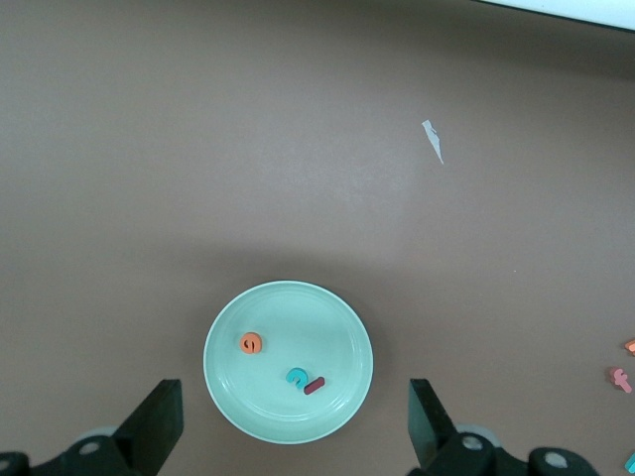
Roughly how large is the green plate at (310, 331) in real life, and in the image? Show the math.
Real size ≈ 19.7 cm
Opposite edges: (203, 362), (372, 362)
Size in the image = 372 − 203 = 169 px
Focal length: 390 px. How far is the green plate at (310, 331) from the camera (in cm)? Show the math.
Distance from the camera = focal length × real size / size in the image = 390 × 19.7 / 169 = 45.5 cm
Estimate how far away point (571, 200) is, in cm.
45.9
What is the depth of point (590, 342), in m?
0.473
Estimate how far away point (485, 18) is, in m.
0.441
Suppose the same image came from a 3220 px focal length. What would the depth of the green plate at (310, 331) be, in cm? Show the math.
Distance from the camera = focal length × real size / size in the image = 3220 × 19.7 / 169 = 375.3 cm
